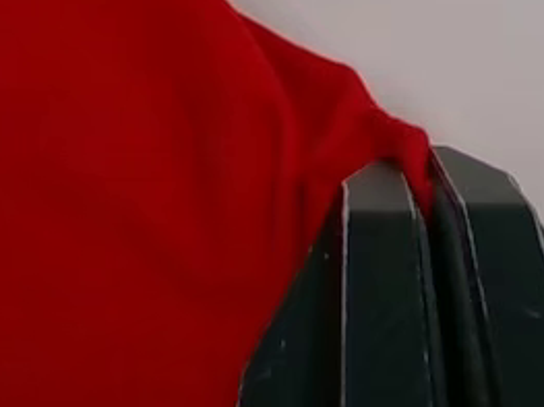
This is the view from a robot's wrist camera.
Query: From where the camera stands, is the surface at column 265, row 395 or the surface at column 412, row 162 closer?
Result: The surface at column 265, row 395
Query: Report the depth value at the surface at column 406, row 162. Measure in mm.
Result: 90 millimeters
Query: The surface at column 406, row 162 and the surface at column 166, row 232: distance? Measure in mm.
Result: 44 millimeters
